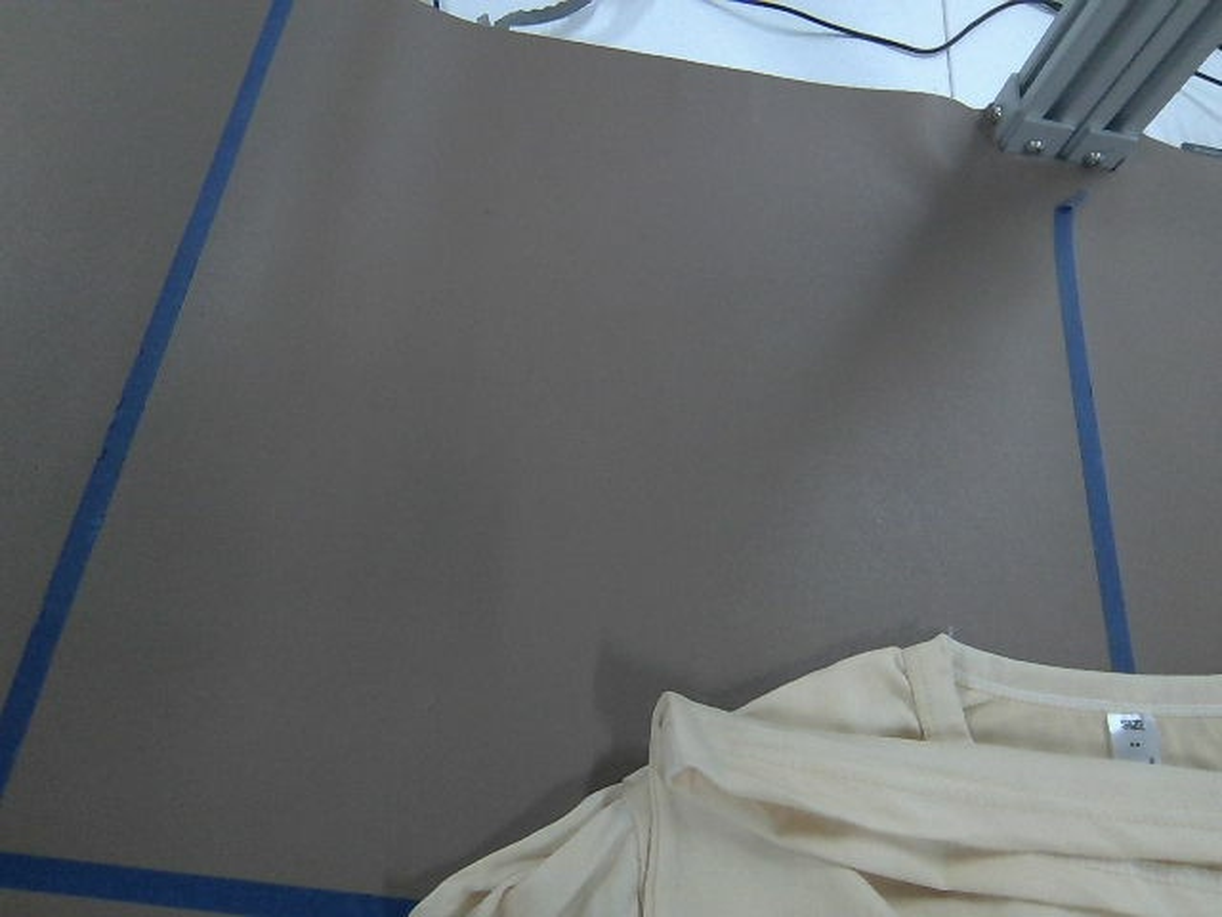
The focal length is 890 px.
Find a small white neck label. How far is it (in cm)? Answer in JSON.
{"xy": [1135, 730], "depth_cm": 33.7}
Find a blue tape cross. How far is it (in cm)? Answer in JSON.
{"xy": [1062, 224], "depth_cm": 44.3}
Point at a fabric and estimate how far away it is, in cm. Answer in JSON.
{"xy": [940, 774], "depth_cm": 32.1}
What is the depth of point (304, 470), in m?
0.341
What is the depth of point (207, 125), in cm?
40.2
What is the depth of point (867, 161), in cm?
44.4
